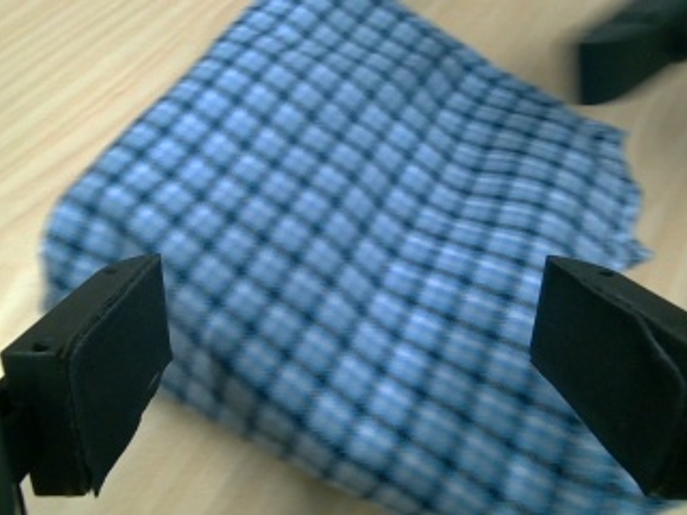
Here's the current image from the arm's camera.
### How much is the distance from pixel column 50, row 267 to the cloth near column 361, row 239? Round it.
The estimated distance from the cloth near column 361, row 239 to pixel column 50, row 267 is 8 centimetres.

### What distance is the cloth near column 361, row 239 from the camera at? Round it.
Along the camera's viewing axis, the cloth near column 361, row 239 is 13 centimetres out.

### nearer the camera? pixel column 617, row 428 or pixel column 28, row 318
Comparing pixel column 617, row 428 with pixel column 28, row 318, the nearer to the camera is pixel column 617, row 428.

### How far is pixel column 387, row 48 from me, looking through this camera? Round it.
Pixel column 387, row 48 lies at roughly 17 centimetres from the camera.

